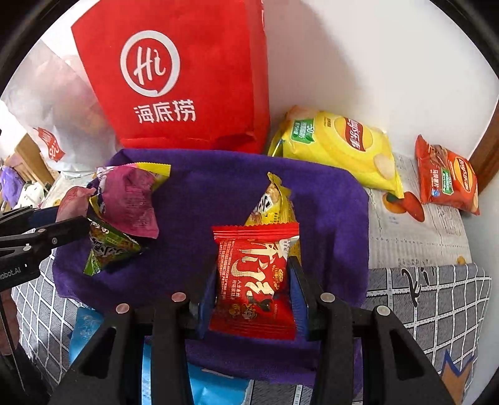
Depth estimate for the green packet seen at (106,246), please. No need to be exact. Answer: 6 inches
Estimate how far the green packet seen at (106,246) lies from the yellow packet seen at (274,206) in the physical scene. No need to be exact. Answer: 6 inches
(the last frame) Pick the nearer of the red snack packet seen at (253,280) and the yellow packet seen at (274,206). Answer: the red snack packet
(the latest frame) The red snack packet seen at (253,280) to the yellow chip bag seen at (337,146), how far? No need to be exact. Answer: 7 inches
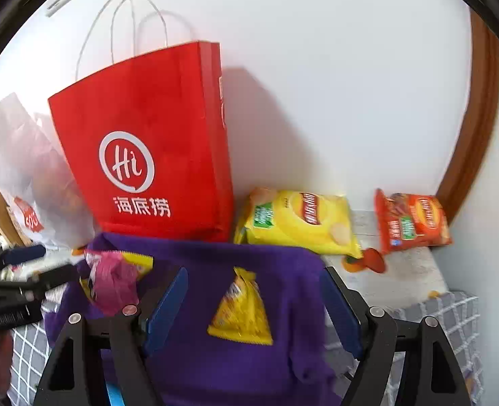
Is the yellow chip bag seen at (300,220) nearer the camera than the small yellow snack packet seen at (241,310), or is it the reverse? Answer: the small yellow snack packet
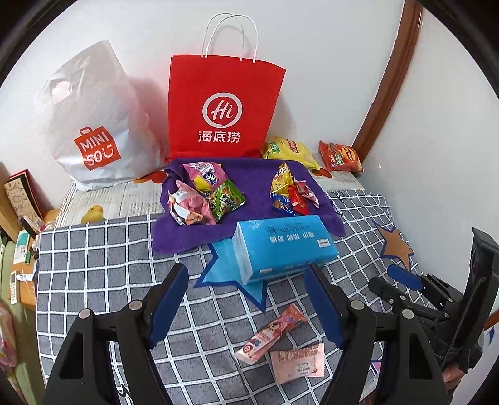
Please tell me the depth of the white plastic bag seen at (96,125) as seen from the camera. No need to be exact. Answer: 9 inches
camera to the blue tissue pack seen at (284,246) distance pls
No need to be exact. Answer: 11 inches
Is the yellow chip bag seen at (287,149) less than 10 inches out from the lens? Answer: no
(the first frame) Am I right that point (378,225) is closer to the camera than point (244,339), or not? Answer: no
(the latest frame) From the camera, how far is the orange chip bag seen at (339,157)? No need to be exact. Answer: 23 inches
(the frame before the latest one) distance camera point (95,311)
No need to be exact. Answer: 8 inches
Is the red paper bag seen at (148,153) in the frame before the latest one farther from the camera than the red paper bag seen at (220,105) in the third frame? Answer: no
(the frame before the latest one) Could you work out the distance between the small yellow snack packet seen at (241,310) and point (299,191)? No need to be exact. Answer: 9 inches
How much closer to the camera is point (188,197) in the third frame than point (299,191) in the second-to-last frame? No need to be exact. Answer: 3 inches
